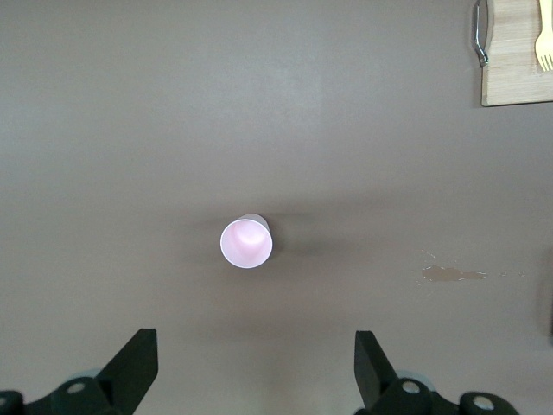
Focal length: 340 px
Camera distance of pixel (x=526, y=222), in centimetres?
Close to 56.1 centimetres.

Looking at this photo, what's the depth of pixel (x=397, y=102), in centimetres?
Its depth is about 52.1 centimetres.

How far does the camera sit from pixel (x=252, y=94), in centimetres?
52.1 centimetres, roughly.

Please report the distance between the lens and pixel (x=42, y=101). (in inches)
Roughly 20.8 inches from the viewpoint.

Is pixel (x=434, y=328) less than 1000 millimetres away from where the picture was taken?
yes

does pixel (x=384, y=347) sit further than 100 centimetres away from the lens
no

